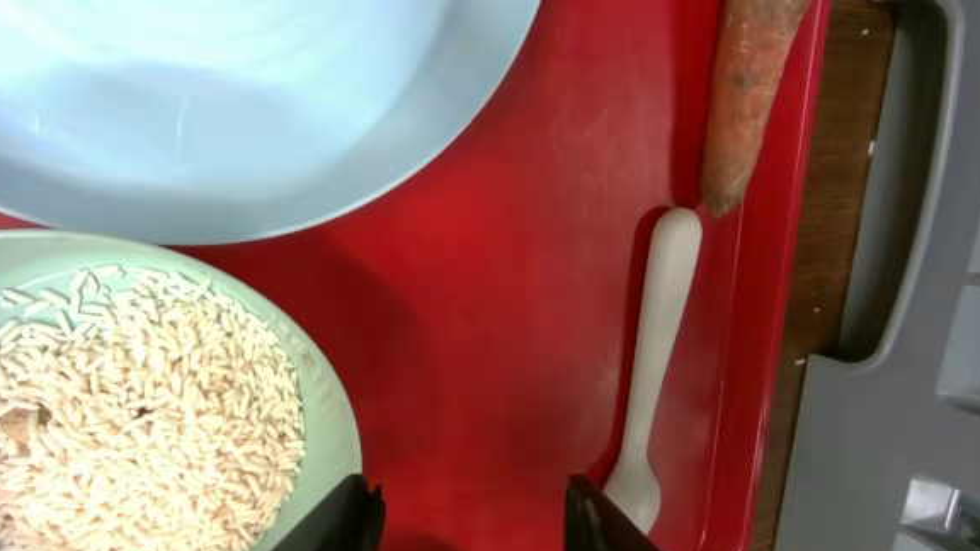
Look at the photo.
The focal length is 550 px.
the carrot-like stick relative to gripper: 3.5 inches to the right; 1.9 inches up; 4.9 inches forward
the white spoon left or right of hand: right
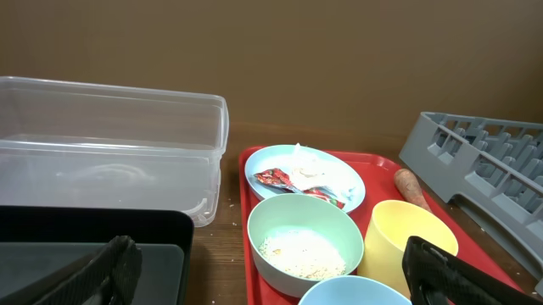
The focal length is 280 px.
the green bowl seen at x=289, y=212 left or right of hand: right
